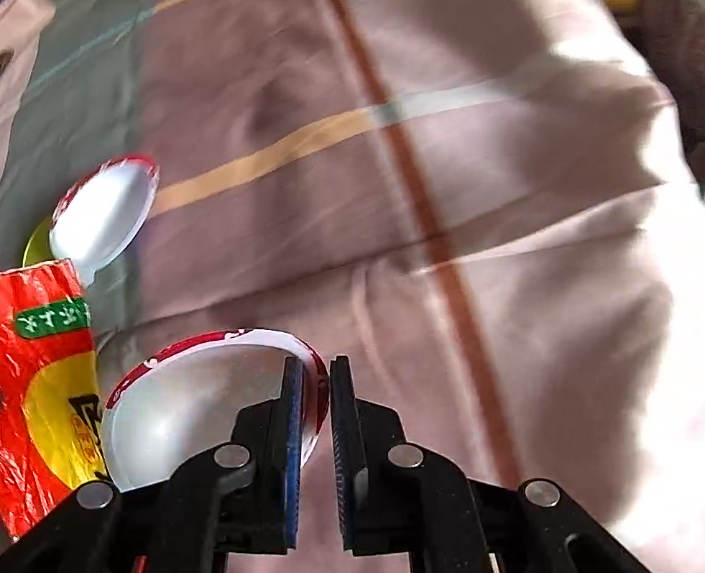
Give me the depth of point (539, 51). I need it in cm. Maybe 17.8 cm.
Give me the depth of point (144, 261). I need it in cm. Maybe 21.3 cm.
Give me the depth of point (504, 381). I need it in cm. Maybe 15.6 cm.
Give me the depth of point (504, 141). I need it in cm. Maybe 18.4 cm.
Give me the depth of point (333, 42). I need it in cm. Maybe 22.5 cm.
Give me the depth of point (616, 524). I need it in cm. Maybe 12.4 cm.
